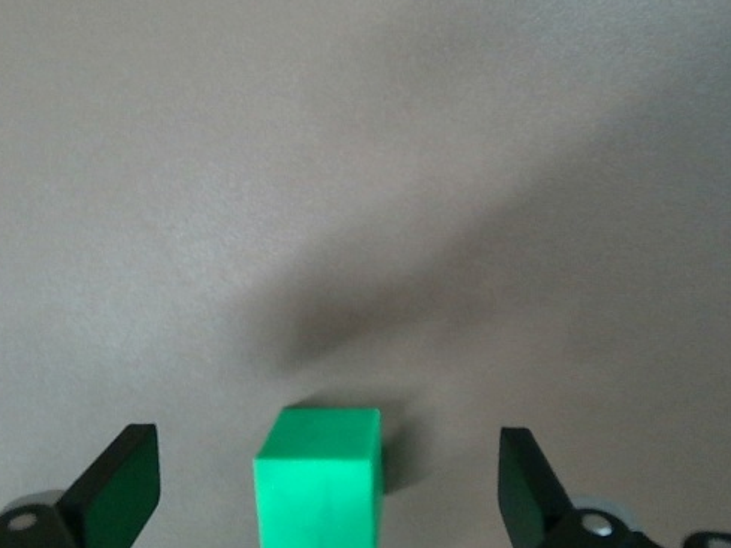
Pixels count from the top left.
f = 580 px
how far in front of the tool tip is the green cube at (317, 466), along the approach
Approximately 0.014 m.

